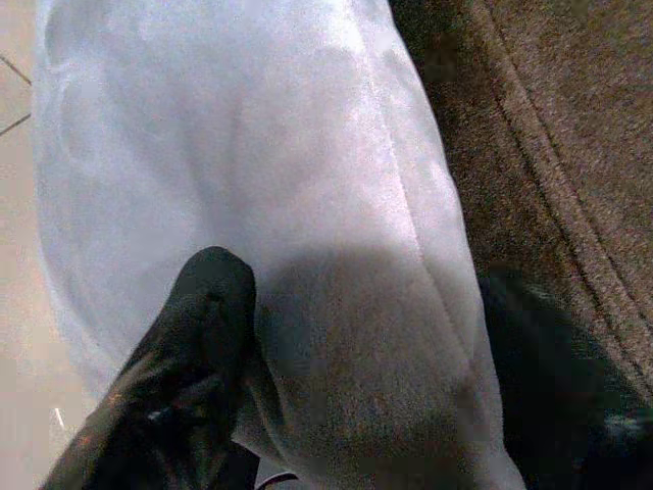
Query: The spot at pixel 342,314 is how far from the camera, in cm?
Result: Somewhere near 7.3 centimetres.
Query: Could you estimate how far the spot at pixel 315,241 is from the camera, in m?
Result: About 0.080 metres.
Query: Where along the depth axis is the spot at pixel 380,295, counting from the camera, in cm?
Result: Close to 7.1 centimetres.
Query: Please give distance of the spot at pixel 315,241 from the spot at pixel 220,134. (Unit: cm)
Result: Close to 3.7 centimetres.
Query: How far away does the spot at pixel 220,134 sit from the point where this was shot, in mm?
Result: Around 96 millimetres.
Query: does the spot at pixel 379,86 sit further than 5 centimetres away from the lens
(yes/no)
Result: yes
